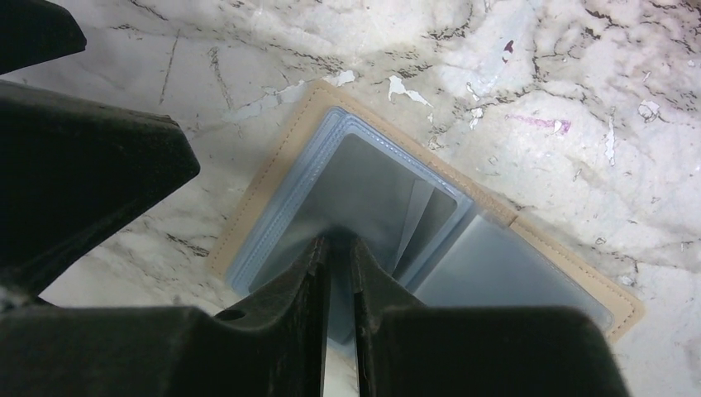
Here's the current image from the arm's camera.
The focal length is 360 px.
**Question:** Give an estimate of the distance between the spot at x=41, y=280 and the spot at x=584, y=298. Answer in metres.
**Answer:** About 0.19 metres.

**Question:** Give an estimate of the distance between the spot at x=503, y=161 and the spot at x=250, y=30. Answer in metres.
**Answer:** About 0.12 metres.

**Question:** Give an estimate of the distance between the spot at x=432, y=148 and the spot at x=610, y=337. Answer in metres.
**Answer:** About 0.12 metres.

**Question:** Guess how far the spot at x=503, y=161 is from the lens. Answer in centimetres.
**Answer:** 15 centimetres.

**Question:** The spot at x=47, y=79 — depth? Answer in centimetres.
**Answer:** About 16 centimetres.

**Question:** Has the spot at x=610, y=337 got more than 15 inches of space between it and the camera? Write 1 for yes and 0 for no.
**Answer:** 0

